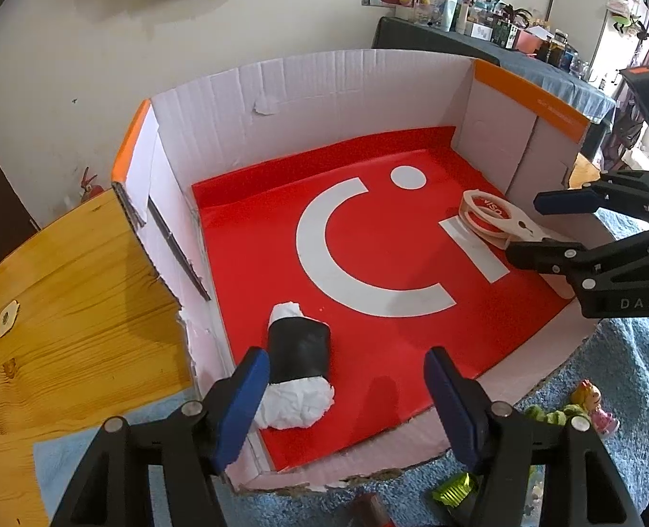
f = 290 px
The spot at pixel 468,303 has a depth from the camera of 17 cm.
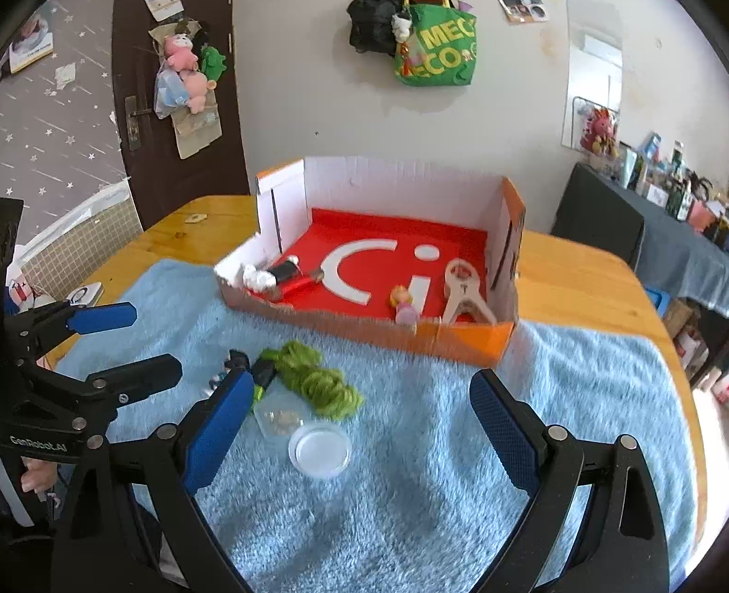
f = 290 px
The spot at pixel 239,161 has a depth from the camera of 152 cm.
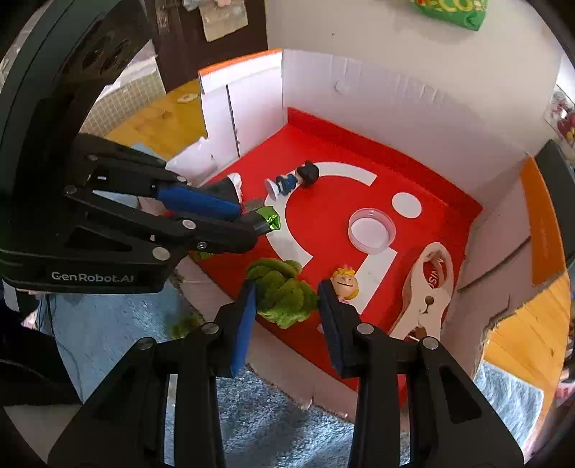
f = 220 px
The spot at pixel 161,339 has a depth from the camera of 14 cm.
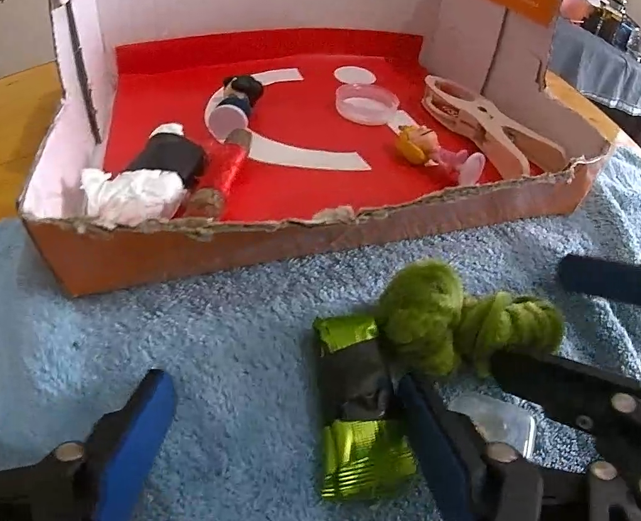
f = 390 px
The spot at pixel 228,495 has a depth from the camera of 10 cm.
